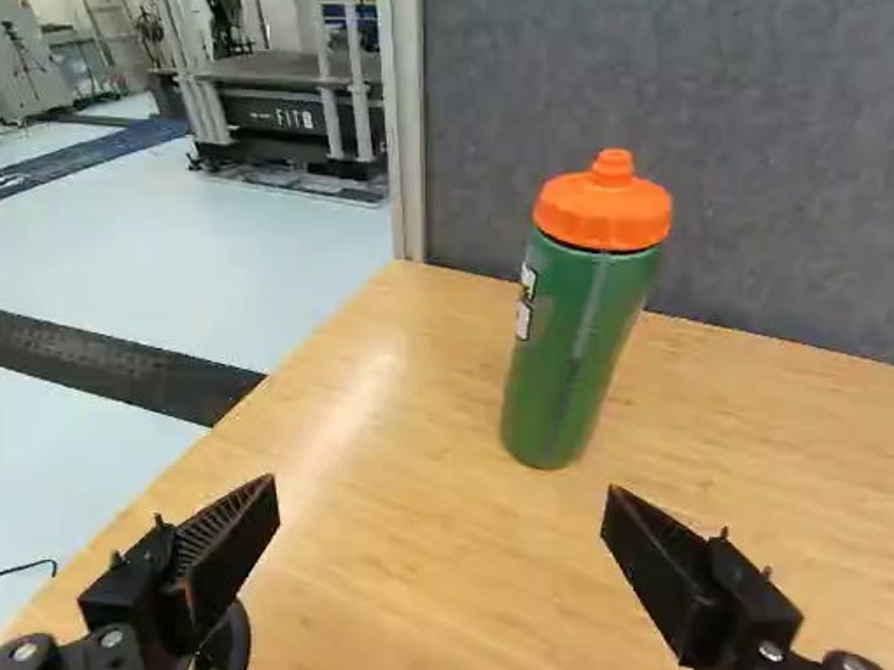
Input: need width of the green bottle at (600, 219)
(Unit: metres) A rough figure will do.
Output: roughly 0.07 metres
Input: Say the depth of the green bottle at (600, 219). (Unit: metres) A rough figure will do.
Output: 0.20 metres or so.
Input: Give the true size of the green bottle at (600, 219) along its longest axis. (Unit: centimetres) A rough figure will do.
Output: Estimated 22 centimetres.
